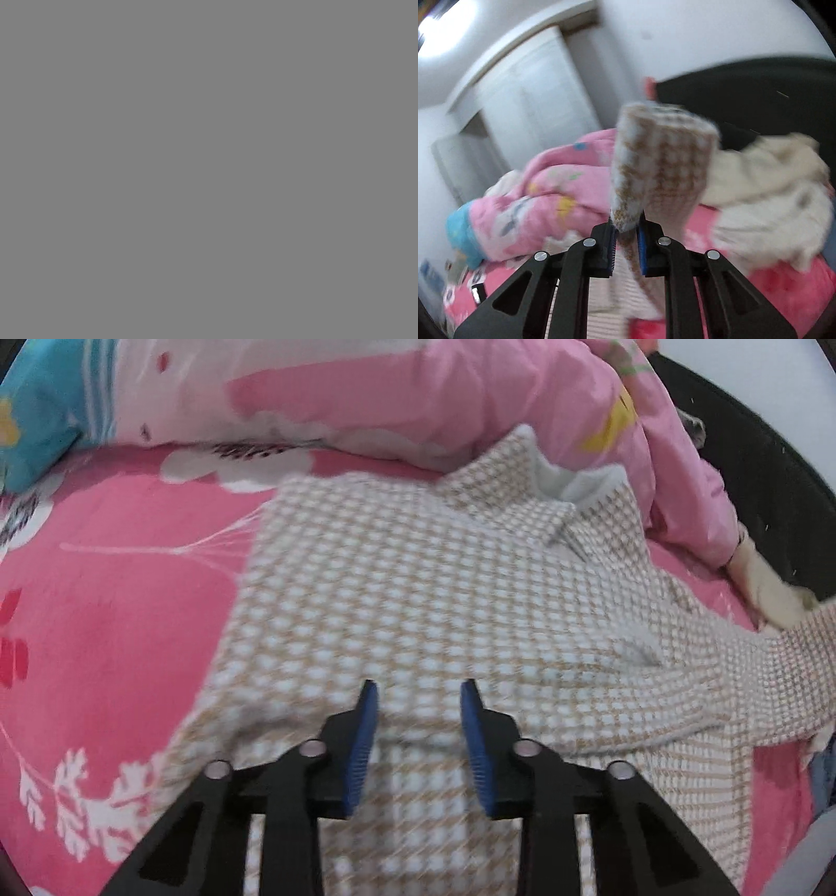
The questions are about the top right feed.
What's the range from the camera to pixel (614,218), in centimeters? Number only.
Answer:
9.4
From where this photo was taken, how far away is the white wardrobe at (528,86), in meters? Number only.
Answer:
1.701
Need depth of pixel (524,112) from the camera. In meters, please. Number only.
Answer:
1.838
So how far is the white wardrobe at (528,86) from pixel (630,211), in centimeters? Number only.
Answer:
242.4
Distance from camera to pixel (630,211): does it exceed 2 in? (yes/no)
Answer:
Yes
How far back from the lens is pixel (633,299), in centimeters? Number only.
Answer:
25.6
